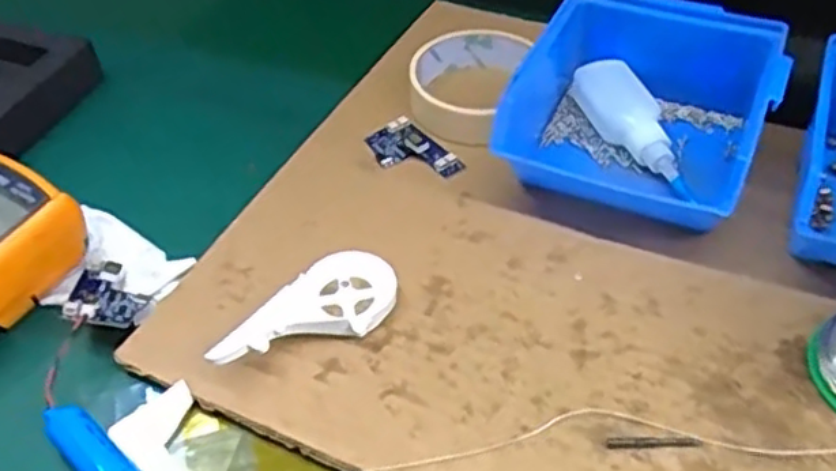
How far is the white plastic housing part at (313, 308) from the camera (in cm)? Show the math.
Endpoints: (208, 349), (390, 313)
Real span ≈ 8.7 cm
Span in the image = √((390 − 208)² + (349 − 313)²) = 186 px
Focal length ≈ 810 px
Distance from the camera = focal length × real span / span in the image = 810 × 8.7 / 186 = 37.9 cm
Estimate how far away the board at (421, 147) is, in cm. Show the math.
Endpoints: (364, 139), (465, 166)
Real span ≈ 6.1 cm
Span in the image = √((465 − 364)² + (166 − 139)²) = 105 px
Distance from the camera = focal length × real span / span in the image = 810 × 6.1 / 105 = 47.1 cm
